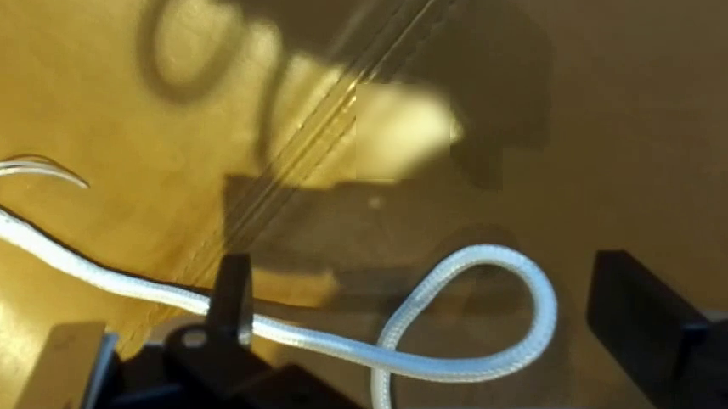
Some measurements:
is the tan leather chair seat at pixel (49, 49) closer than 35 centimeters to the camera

yes

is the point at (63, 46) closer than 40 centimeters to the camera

yes

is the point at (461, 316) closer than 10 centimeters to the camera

no

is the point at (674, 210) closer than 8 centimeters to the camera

no

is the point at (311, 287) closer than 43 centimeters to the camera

yes

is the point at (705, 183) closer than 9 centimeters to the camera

no

